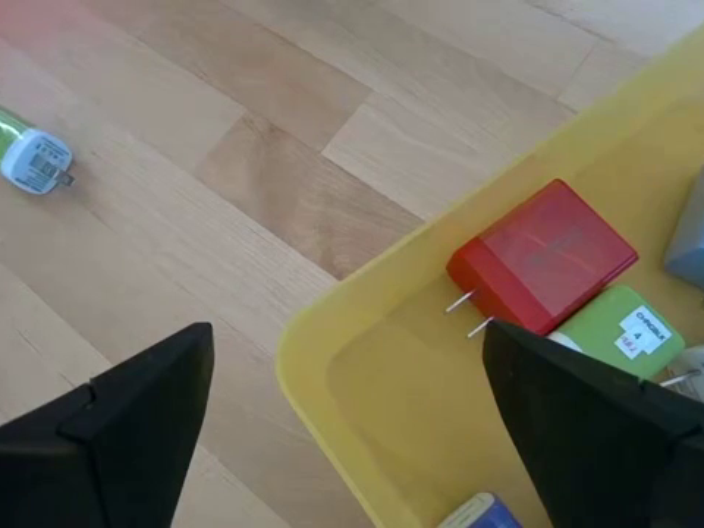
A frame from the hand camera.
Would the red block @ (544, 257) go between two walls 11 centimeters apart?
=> Yes.
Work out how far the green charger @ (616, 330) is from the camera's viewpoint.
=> 17 centimeters.
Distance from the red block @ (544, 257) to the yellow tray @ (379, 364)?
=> 8 centimeters.
